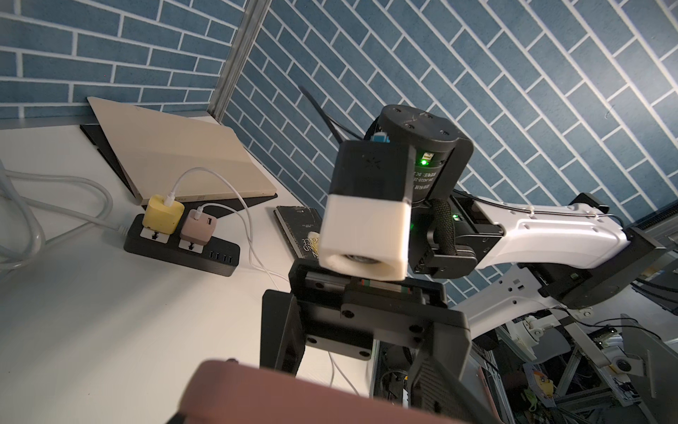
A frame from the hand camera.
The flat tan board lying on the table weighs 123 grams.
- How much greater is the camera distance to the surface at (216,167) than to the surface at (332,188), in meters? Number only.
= 0.433
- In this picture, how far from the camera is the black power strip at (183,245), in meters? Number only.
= 0.363
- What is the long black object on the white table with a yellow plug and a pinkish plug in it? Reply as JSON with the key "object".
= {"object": "power strip"}
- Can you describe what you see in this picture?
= A black and white robot arm with a gripper is over a white table that holds a power strip with two chargers, some white cables and a flat tan board, in front of a blue brick-patterned wall.
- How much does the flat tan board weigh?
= The flat tan board weighs 123 grams.
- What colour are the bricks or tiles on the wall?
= Blue with white lines
